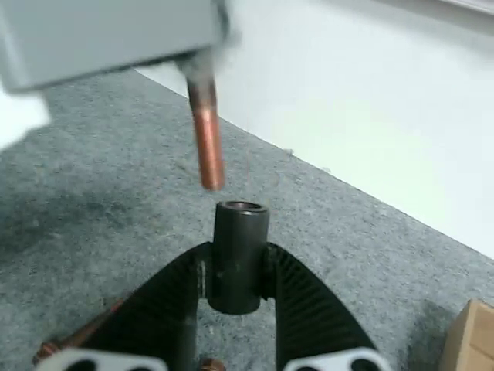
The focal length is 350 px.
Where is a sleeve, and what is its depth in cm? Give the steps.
Pixel: (238, 256)
Endpoints: (227, 314), (240, 201)
Apparent size = sqrt((240 - 227)^2 + (314 - 201)^2) = 114 px
Real size ≈ 3.9 cm
Distance = focal length * real size / apparent size = 350 * 3.9 / 114 = 12.0 cm
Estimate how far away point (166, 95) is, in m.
0.570
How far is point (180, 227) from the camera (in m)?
0.317
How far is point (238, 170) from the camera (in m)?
0.433
